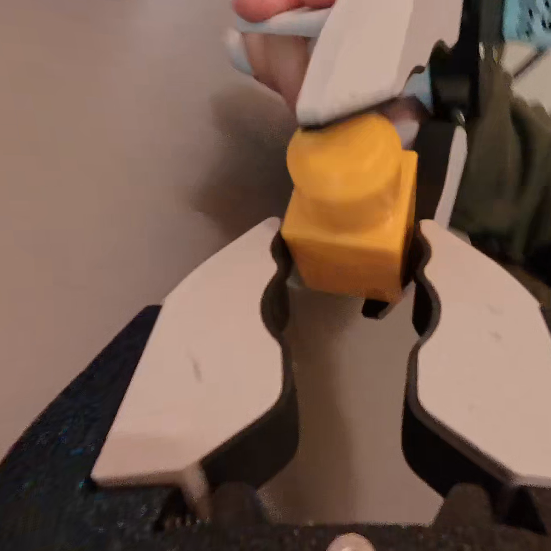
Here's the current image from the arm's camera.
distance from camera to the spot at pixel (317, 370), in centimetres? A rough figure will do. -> 20 centimetres
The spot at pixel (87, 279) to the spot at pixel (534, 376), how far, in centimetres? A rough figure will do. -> 15 centimetres
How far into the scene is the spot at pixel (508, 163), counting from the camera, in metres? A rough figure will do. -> 0.32 metres
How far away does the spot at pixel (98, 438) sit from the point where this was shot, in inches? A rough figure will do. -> 3 inches
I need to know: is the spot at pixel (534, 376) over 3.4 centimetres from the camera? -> Yes
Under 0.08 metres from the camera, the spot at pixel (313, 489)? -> No
